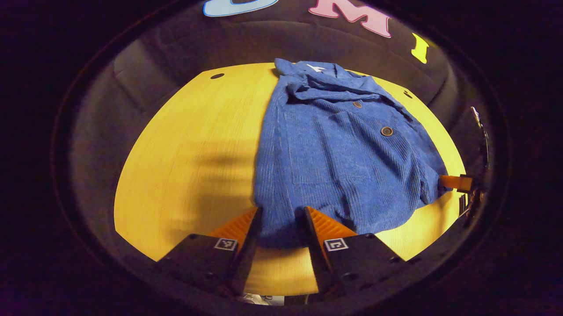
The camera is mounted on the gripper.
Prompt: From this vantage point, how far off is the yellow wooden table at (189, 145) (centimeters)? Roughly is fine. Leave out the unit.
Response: 20

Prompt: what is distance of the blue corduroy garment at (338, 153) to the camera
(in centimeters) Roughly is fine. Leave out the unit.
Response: 17

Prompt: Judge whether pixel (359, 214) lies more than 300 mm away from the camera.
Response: no

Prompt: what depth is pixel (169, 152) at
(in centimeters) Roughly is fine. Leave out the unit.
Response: 19

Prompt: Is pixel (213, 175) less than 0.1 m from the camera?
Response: no

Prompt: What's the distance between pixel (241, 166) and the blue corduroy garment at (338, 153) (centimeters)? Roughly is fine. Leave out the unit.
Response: 13

